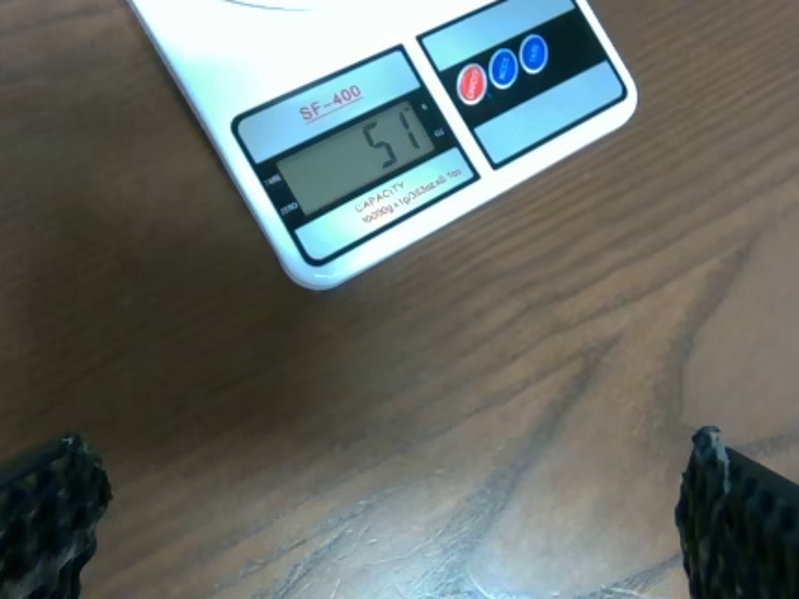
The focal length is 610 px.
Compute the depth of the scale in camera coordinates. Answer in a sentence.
The scale sits 21.0 cm from the camera.
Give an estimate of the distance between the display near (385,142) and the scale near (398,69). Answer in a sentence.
The segment joining the display near (385,142) and the scale near (398,69) has a length of 2.7 cm.
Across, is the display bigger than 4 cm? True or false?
False
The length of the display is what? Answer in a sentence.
From one end to the other, the display is roughly 5.0 cm.
